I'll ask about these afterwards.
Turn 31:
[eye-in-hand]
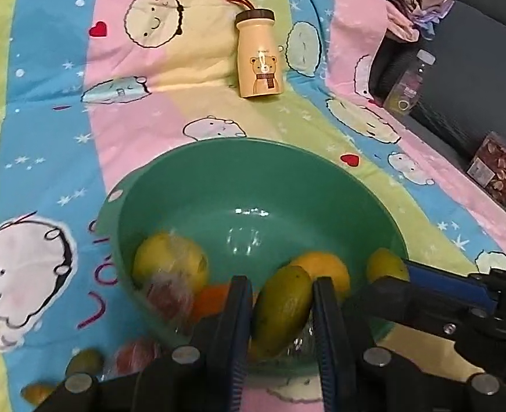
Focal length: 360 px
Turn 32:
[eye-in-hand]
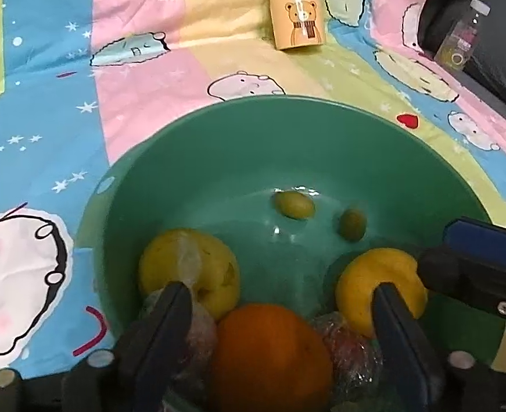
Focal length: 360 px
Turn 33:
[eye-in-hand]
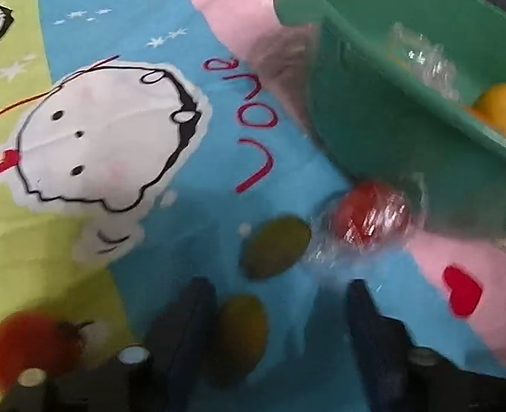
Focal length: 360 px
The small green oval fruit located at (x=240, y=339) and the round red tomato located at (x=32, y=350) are 0.066 metres apart.
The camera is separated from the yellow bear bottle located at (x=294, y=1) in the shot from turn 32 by 0.401 metres.
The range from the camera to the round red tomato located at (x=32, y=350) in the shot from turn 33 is 0.082 metres.
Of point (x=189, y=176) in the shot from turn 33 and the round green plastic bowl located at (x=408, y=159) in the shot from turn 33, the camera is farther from point (x=189, y=176) in the shot from turn 33.
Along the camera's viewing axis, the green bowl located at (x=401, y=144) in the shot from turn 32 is 0.218 metres out.
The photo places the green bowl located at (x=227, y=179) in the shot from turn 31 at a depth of 0.321 metres.
